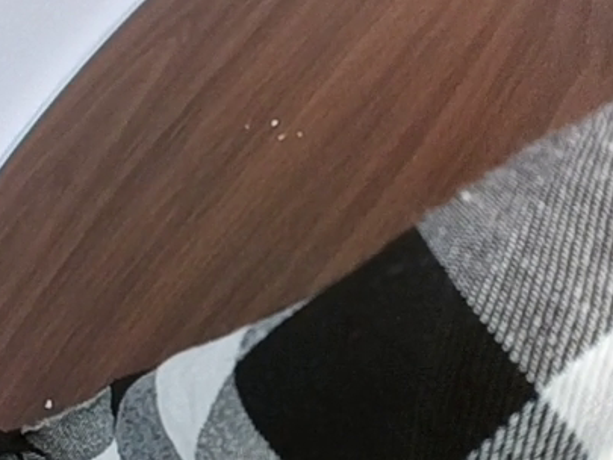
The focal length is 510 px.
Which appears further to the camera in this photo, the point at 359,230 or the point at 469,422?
the point at 359,230

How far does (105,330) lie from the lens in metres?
0.18

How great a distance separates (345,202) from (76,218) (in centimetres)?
12.1

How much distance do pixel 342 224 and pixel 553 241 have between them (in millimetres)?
99

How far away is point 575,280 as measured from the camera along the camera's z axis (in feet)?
0.24

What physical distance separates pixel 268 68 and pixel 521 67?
0.11 metres

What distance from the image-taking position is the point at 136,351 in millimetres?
173

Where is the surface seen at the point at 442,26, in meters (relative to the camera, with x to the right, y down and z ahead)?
(0.058, -0.088, 0.203)

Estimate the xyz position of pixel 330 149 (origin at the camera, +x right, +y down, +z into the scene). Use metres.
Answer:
(0.009, -0.030, 0.189)

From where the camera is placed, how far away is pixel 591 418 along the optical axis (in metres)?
0.07

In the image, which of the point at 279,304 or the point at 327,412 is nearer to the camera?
the point at 327,412

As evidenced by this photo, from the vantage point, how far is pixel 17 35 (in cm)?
25.5

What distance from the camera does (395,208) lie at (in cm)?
17.1

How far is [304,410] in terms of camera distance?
0.283 feet

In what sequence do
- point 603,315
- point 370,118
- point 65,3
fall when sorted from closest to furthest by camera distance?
point 603,315, point 370,118, point 65,3

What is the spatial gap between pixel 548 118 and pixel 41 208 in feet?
0.73

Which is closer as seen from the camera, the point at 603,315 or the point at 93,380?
the point at 603,315

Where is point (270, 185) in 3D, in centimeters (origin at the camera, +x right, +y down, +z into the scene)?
(-1.3, -1.7, 18.9)

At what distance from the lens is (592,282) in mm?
73

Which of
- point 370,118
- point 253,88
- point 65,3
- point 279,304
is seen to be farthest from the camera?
point 65,3

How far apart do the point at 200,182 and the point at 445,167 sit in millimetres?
94

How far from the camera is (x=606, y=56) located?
17.6 centimetres

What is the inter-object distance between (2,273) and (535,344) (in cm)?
22.8
